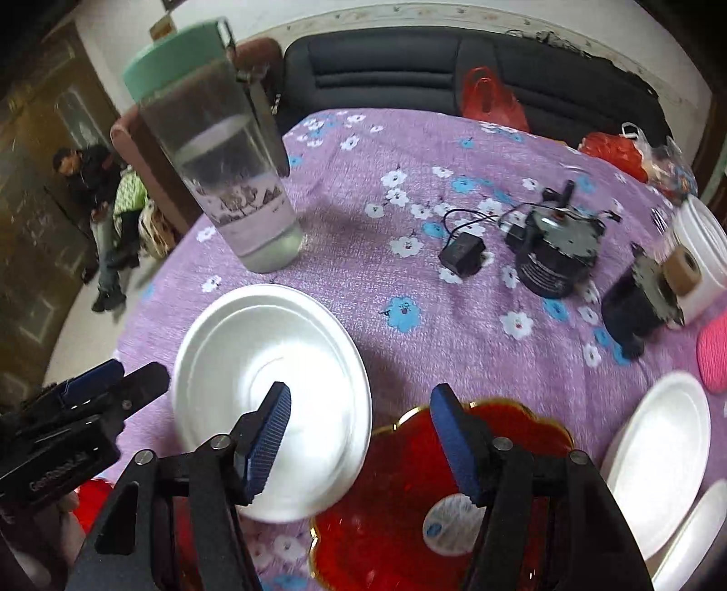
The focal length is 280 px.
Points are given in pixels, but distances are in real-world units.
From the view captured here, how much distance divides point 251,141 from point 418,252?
0.504 feet

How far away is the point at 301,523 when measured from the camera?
0.460ft

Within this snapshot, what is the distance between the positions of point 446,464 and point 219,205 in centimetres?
22.4

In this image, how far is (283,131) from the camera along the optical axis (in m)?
0.985

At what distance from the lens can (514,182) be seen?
23.7 cm

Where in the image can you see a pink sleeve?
[714,359]

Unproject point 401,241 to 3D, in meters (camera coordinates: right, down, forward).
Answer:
(0.036, -0.062, 0.230)

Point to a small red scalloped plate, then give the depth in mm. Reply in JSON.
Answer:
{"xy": [409, 509], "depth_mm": 135}

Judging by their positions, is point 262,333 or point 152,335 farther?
point 152,335

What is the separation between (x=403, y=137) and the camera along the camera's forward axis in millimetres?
304

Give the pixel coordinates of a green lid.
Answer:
(178,59)

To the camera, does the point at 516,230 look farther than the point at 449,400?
Yes

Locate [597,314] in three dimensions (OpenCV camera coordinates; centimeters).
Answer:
(19.7, 0.1, 16.7)

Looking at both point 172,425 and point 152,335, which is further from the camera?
point 152,335

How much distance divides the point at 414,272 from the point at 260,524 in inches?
8.62

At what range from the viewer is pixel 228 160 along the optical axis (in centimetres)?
14.5

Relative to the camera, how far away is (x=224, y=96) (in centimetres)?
11.2

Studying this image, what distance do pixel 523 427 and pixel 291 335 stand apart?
0.142 m

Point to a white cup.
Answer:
(700,255)

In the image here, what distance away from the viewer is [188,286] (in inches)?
9.65

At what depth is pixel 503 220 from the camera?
21.0 cm
